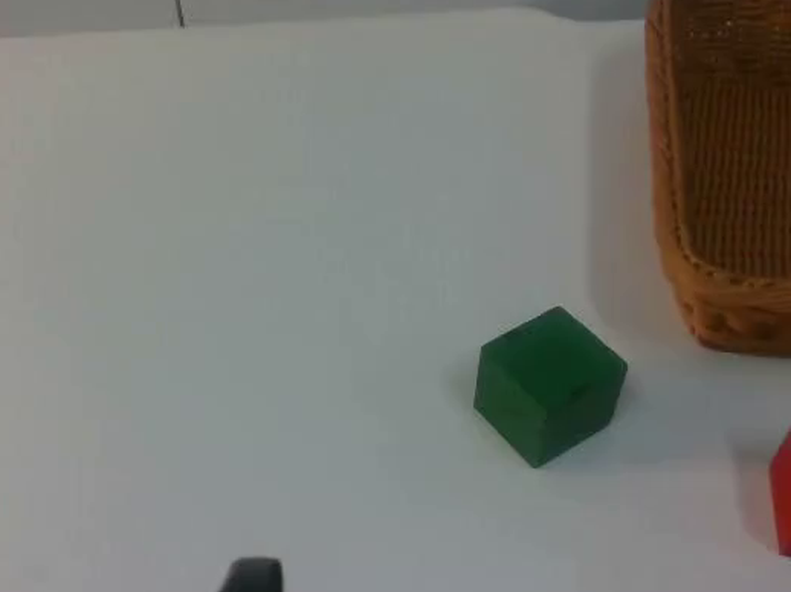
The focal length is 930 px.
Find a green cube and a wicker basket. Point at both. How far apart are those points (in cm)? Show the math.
Green cube: at (548, 385), depth: about 43.5 cm
Wicker basket: at (718, 37), depth: about 62.9 cm
Gap across the image: about 27.9 cm
Depth gap = 62.9 - 43.5 = 19.4 cm
Distance = sqrt(gap across the image^2 + depth gap^2) = sqrt(27.9^2 + 19.4^2) = 34.0 cm
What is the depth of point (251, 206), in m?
0.601
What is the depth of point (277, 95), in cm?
67.7
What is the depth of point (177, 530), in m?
0.451
